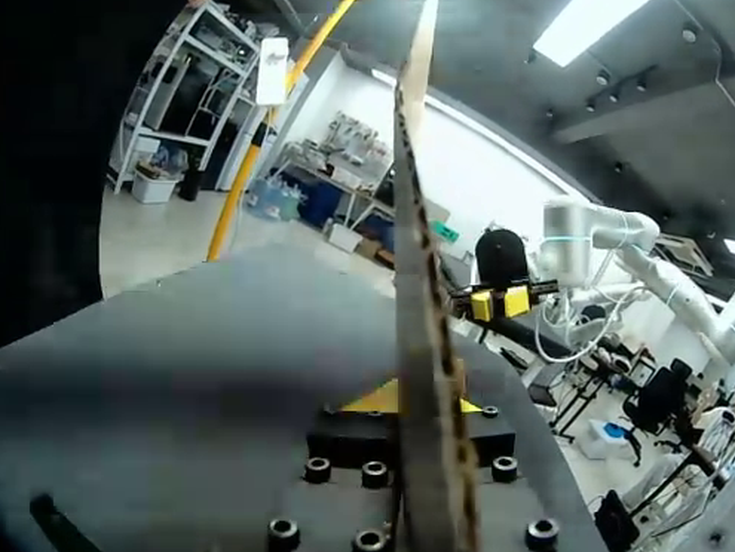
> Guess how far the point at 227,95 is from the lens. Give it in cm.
290 centimetres
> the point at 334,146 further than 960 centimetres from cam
no
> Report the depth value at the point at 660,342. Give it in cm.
376 centimetres
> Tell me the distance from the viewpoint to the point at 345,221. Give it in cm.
444 centimetres
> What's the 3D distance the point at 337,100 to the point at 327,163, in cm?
122 centimetres
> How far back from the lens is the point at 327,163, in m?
4.42 metres
